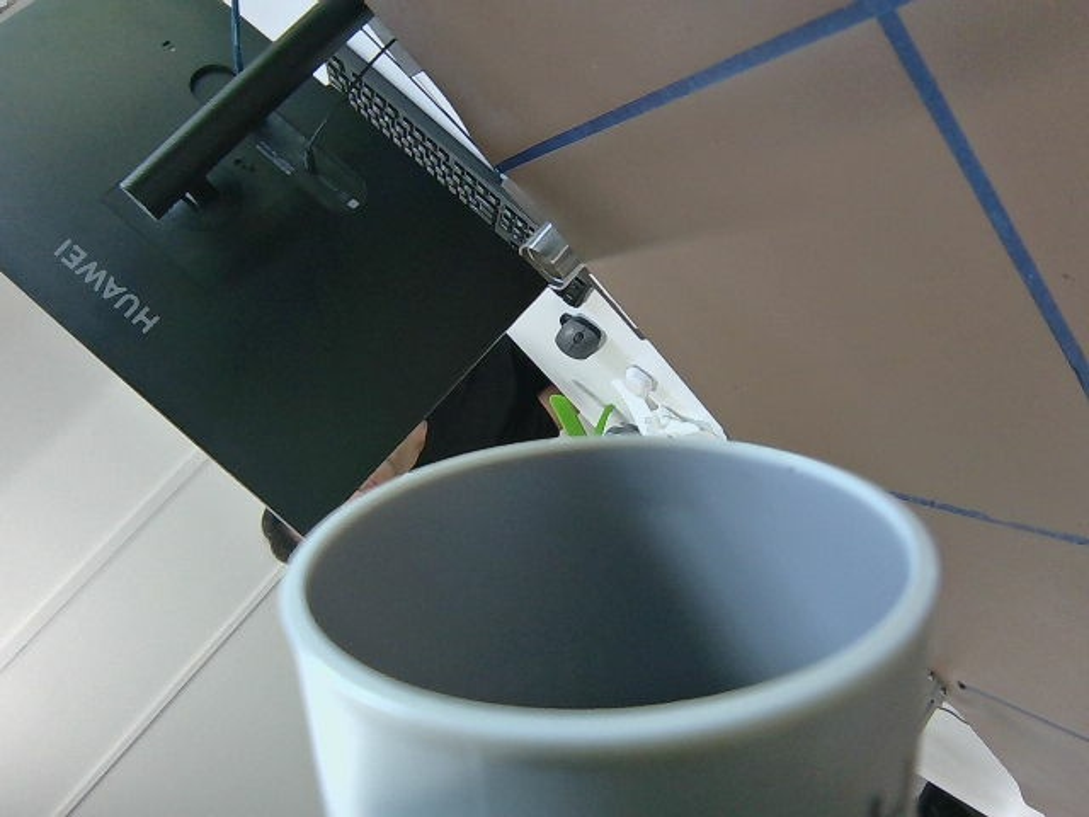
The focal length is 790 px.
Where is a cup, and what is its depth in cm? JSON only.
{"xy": [618, 625], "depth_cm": 15.1}
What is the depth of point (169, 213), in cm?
67.4
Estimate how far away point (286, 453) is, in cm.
65.9
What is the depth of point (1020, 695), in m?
0.86
